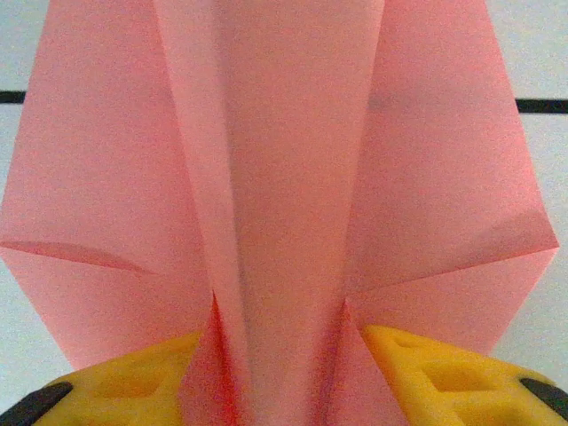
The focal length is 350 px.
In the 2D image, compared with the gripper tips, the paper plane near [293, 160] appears higher.
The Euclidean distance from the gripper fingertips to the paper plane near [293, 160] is 4.9 centimetres.
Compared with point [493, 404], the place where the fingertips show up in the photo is higher.
